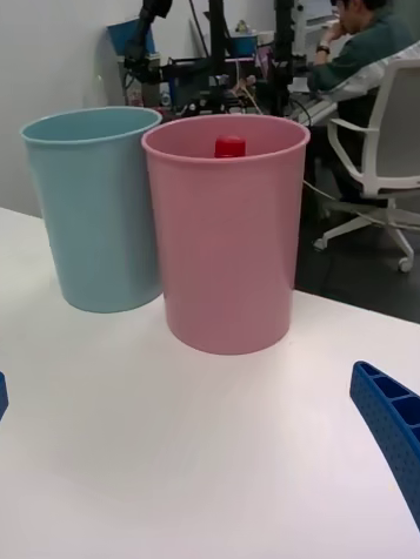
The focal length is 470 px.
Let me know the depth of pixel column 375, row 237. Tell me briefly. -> Seen from the camera, pixel column 375, row 237 lies at a depth of 2.473m.
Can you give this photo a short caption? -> Two pastel bins stand side by side on a white table in an office or lab.
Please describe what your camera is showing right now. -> A light blue bin and a pink bin with something red inside stand on a white table between blue gripper fingers, with a person seated near a white office chair and dark equipment in the background.
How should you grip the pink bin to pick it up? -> Pinch its rim gently.
